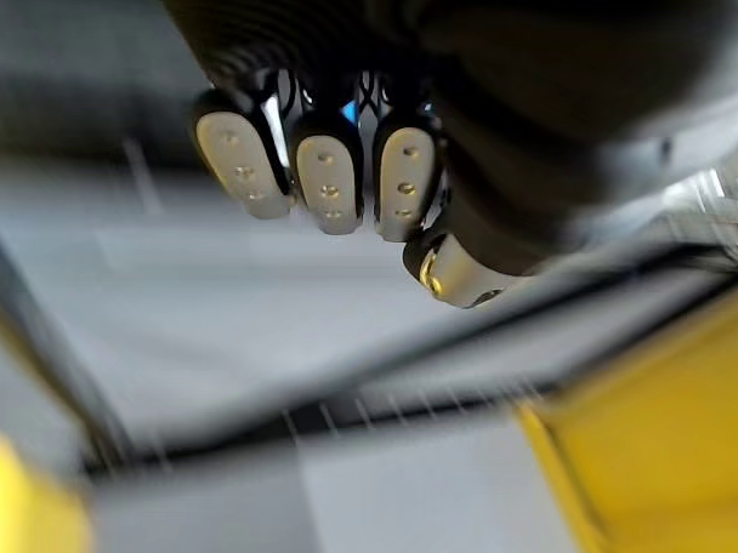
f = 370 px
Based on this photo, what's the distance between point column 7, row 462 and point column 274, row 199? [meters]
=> roughly 0.359 m
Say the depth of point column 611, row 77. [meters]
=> roughly 0.044 m
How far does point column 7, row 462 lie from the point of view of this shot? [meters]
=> roughly 0.296 m
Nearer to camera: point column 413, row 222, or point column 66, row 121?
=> point column 413, row 222
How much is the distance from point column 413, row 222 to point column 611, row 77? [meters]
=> roughly 0.071 m
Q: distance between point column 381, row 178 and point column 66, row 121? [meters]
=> roughly 0.247 m
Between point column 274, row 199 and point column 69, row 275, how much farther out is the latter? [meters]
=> roughly 0.198 m
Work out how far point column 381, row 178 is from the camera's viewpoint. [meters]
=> roughly 0.091 m
